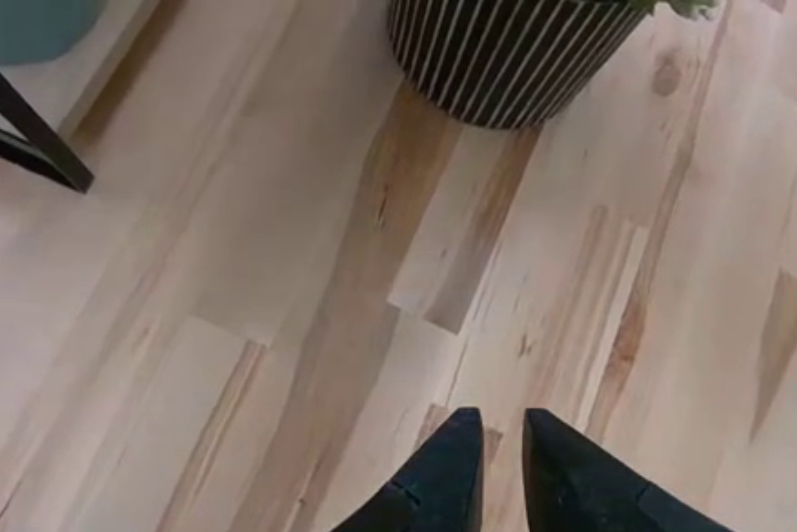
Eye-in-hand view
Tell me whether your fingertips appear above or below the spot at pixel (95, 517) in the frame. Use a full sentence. The fingertips appear above the spot at pixel (95, 517) in the frame.
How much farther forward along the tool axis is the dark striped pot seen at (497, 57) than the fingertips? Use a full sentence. In the gripper's forward direction, the gap from the tips to the dark striped pot seen at (497, 57) measures 21.8 cm.
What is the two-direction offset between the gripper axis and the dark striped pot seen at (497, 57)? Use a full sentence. The alignment correction needed for the dark striped pot seen at (497, 57) in gripper coordinates is 1.0 cm to the right and 8.4 cm up.
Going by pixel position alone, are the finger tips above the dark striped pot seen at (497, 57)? No.
